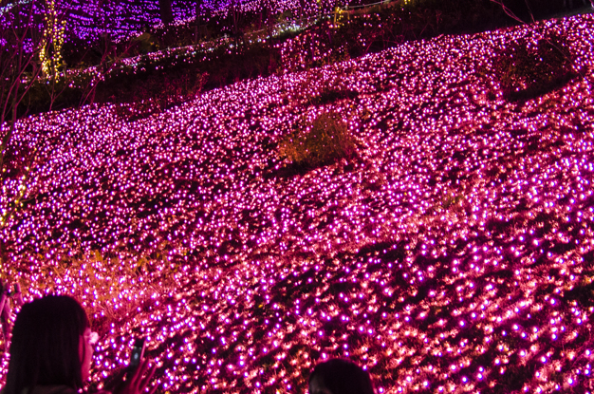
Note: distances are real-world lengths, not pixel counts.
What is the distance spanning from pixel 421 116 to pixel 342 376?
8.51 metres

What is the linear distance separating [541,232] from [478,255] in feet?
1.96

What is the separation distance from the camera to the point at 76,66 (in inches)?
750

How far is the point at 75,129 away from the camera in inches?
584

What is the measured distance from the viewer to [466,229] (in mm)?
6058

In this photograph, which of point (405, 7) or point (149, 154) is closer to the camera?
point (149, 154)

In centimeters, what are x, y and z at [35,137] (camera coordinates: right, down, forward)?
(-590, -135, 1468)

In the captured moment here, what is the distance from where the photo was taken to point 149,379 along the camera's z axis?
5390 mm

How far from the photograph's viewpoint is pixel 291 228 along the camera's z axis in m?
7.55

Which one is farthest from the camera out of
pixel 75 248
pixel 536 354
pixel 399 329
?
pixel 75 248

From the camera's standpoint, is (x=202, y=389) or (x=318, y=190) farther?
(x=318, y=190)

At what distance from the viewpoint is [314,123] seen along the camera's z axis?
9.79 meters

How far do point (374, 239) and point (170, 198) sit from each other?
431 cm

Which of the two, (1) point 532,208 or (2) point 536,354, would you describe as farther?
(1) point 532,208

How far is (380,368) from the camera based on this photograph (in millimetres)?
4418

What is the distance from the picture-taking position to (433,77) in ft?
38.7

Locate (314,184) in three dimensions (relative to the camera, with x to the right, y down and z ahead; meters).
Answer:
(0.24, -0.17, 8.68)

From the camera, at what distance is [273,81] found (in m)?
15.0

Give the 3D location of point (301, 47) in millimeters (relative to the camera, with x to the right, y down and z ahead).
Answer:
(118, -3759, 16171)

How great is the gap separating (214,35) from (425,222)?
15241 mm

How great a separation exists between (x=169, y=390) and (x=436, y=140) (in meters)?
5.33

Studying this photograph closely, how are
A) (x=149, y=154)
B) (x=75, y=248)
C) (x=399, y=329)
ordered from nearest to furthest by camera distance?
(x=399, y=329) → (x=75, y=248) → (x=149, y=154)

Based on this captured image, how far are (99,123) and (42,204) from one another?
4.19 metres
